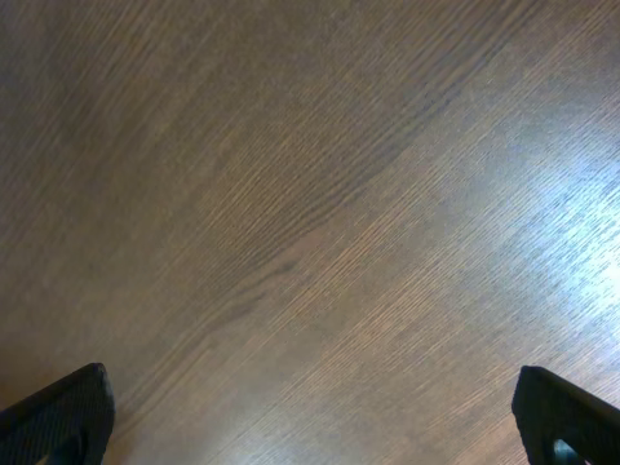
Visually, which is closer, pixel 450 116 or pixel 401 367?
pixel 450 116

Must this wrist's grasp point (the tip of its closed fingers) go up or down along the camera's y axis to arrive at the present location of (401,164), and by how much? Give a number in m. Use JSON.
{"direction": "up", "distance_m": 0.082}

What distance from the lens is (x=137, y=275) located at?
33.3 cm

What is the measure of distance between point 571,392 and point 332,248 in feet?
0.79

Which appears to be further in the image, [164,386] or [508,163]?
[164,386]

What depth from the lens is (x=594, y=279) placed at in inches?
11.92

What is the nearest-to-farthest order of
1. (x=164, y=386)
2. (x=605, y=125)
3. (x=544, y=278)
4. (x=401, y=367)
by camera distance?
(x=605, y=125)
(x=544, y=278)
(x=401, y=367)
(x=164, y=386)

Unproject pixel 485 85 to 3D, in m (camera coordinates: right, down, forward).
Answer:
(0.116, -0.097, 0.273)

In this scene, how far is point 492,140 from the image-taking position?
282 mm

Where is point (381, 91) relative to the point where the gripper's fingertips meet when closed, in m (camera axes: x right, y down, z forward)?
(0.047, -0.129, 0.184)

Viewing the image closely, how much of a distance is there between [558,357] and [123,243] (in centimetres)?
35.1

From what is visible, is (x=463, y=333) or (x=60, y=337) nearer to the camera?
(x=463, y=333)

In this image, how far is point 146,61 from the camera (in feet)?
0.94

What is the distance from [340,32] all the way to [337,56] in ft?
0.05

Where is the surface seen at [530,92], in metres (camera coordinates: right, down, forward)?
(0.145, -0.092, 0.271)

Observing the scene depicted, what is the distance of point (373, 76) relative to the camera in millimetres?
277

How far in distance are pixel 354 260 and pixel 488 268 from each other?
9.9cm

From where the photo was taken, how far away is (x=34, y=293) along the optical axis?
34.5cm

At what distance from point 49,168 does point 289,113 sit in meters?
0.19

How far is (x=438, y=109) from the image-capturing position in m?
0.28

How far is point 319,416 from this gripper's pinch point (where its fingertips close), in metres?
0.29

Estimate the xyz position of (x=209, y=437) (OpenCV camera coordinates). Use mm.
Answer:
(-88, 182, 372)

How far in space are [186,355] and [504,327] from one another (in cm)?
25.6

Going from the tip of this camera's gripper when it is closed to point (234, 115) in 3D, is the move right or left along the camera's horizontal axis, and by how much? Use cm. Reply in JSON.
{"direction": "left", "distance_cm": 5.4}

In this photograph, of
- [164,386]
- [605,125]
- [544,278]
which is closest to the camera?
[605,125]

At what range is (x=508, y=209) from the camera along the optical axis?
0.29 m

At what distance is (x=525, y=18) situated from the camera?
0.26 metres
